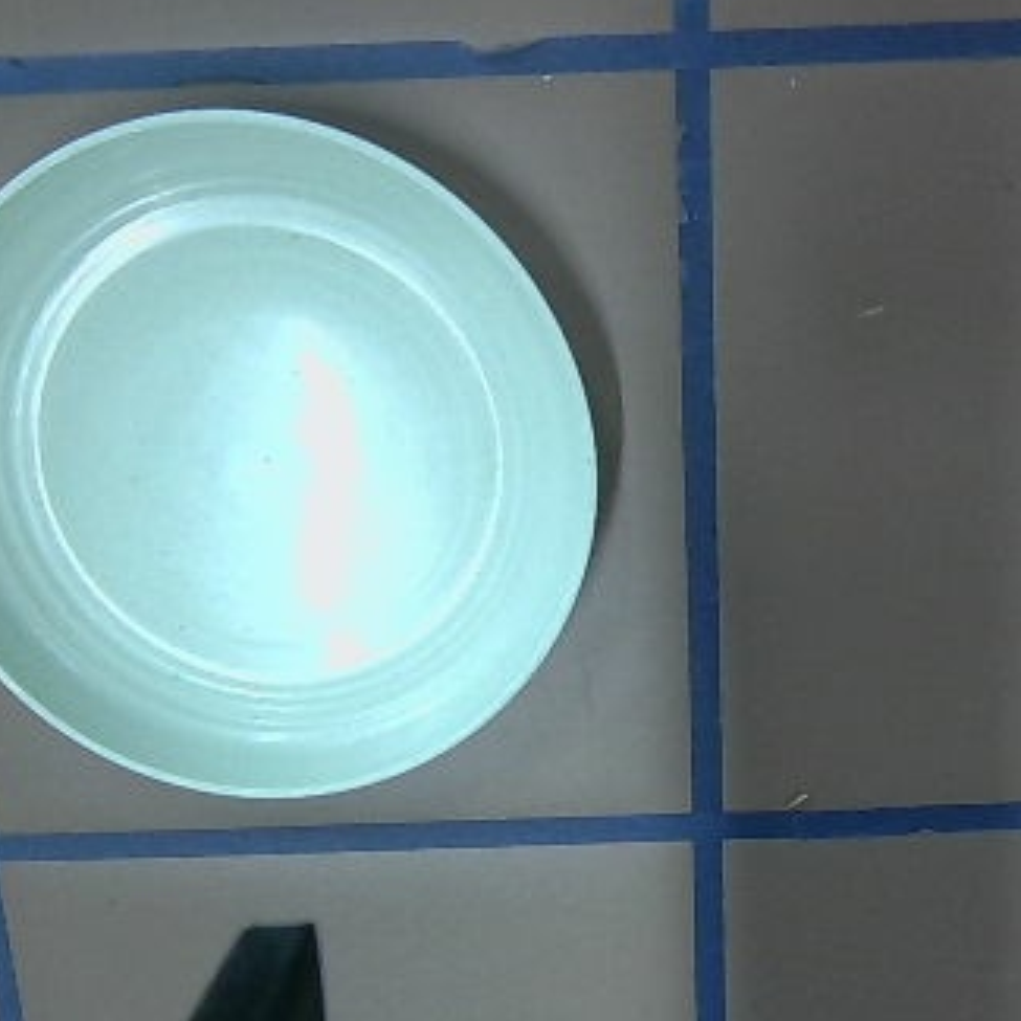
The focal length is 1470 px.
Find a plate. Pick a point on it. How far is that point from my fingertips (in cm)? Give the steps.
Where the fingertips would meet: pixel (762, 948), depth ≈ 15.9 cm
Plate: pixel (249, 447), depth ≈ 43.5 cm
Forward = object depth − fingertip depth = 43.5 − 15.9 = 27.6 cm
Right of the fingertips ≈ -13.2 cm
Down from the fingertips ≈ -8.1 cm
Distance = √(forward² + right² + down²) = √(27.6² + (-13.2)² + (-8.1)²) = 31.6 cm
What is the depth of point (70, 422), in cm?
43.1
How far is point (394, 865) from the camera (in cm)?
48.2
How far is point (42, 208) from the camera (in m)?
0.401
